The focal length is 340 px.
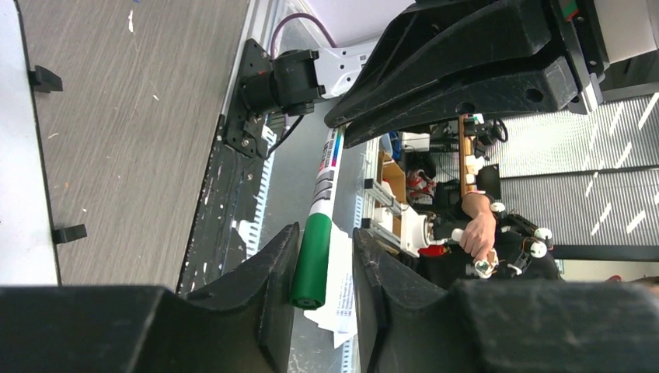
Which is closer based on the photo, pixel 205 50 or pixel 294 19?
pixel 205 50

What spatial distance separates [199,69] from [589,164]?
4590mm

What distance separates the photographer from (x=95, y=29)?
35.9 centimetres

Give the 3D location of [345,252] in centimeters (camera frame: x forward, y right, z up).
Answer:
(81.4, 3.9, -15.3)

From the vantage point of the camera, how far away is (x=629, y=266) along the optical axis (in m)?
3.210

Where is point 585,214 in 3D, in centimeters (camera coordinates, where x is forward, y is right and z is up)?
(360.1, 278.0, -28.2)

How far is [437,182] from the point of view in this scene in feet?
13.323

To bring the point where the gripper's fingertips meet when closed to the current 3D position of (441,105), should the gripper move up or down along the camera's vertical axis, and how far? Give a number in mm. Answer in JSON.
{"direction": "up", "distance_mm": 60}

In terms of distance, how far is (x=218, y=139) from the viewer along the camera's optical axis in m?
0.497

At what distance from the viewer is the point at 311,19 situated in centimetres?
73.0

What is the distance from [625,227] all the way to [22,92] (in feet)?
14.945

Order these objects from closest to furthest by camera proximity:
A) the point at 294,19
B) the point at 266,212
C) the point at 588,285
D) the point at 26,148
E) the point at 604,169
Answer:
the point at 588,285
the point at 26,148
the point at 266,212
the point at 294,19
the point at 604,169

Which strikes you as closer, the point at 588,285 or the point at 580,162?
the point at 588,285

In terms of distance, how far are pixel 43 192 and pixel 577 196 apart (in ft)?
15.035

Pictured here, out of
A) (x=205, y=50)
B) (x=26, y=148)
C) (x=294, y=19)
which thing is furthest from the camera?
(x=294, y=19)

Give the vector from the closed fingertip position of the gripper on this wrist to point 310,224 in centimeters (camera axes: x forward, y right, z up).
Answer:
(-1.3, -0.5, 0.3)

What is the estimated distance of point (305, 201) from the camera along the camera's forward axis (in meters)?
0.686

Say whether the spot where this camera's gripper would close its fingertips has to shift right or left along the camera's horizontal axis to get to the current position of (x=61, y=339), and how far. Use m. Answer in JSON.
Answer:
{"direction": "left", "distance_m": 0.023}

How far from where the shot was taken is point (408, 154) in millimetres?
3977

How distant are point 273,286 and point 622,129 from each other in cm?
505.1

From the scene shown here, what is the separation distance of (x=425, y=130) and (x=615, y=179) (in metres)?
2.136

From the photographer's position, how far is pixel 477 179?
279.0cm

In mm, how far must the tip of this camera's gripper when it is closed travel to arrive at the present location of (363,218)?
785

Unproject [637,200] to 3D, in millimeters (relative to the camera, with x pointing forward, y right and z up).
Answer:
(3450, 3204, -125)

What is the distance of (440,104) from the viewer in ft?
0.558

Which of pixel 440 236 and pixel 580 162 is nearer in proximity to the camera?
pixel 440 236

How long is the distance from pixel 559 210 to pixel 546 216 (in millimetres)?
148
